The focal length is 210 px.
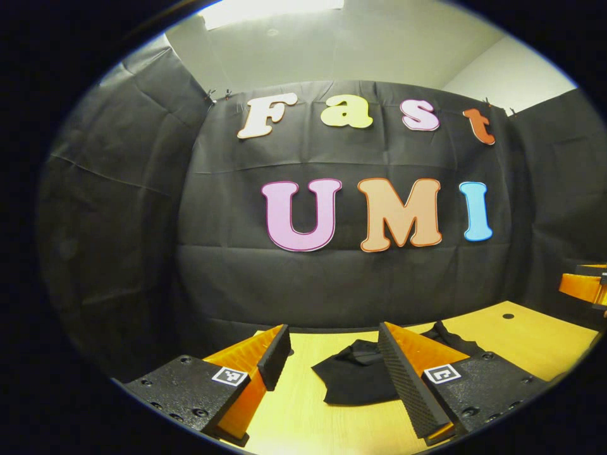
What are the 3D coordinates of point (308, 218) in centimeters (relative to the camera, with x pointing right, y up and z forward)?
(1.7, 3.8, 72.8)

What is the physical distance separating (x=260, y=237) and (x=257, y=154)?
41.1 cm

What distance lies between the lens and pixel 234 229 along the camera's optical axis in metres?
0.763

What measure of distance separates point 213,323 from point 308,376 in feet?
1.744

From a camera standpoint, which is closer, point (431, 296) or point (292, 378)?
point (292, 378)

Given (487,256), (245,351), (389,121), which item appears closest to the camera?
(245,351)

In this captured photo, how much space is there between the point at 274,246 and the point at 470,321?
2.685ft

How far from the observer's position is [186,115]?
70.8 cm

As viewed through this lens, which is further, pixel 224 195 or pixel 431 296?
pixel 224 195

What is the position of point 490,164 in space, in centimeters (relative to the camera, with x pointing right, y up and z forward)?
(88.5, 36.1, 60.0)

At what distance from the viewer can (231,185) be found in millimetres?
807

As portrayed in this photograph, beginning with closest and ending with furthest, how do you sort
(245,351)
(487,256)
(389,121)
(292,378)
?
(245,351), (292,378), (487,256), (389,121)

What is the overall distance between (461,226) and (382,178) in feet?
1.301

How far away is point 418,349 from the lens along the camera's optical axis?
81mm

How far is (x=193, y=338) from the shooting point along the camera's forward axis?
0.677 metres

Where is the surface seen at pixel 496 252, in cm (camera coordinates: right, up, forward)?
(81.9, -12.3, 55.4)

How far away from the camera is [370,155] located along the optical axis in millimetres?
717

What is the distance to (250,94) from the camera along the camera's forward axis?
0.903 meters

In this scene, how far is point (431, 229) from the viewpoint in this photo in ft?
2.099

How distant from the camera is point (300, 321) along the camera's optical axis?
0.678m

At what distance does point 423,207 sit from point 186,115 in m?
1.172

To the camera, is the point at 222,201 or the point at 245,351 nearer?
the point at 245,351

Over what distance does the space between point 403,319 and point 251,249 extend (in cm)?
65.8
